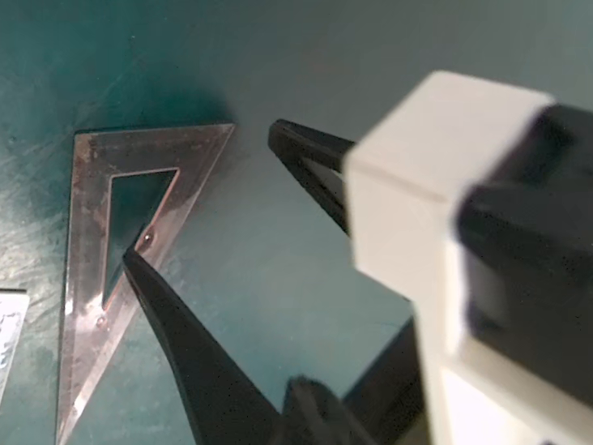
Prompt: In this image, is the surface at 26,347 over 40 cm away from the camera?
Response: No

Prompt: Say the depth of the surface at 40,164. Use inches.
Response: 6.4 in

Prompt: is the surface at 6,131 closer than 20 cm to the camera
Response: Yes

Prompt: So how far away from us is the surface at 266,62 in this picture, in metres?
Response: 0.221 m

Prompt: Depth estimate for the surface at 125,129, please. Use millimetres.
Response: 182 mm

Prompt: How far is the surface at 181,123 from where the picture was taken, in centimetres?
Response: 19.9 cm

